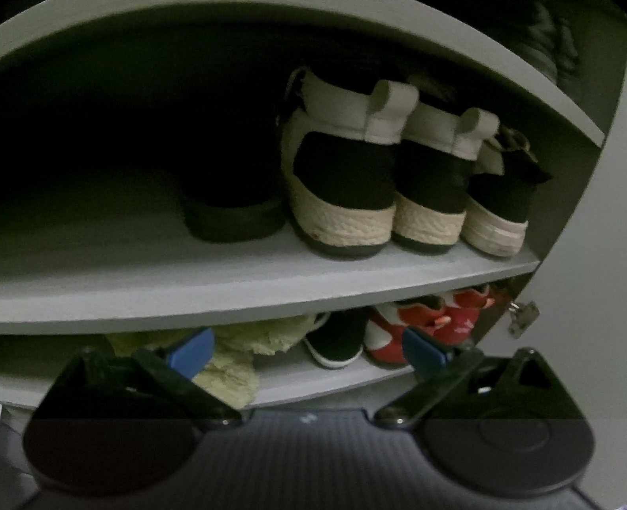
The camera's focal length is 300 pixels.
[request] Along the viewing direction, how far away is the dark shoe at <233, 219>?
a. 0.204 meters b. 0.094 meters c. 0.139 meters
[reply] a.
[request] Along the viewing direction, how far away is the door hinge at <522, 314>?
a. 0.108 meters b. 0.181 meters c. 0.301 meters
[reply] c.
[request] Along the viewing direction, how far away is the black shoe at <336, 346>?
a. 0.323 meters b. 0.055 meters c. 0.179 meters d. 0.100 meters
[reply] a.
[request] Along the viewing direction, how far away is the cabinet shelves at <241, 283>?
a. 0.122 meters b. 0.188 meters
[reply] b.
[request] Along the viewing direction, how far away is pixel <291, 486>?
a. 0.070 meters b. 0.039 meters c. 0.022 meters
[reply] b.
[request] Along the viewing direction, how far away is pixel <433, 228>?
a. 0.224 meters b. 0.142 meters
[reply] a.
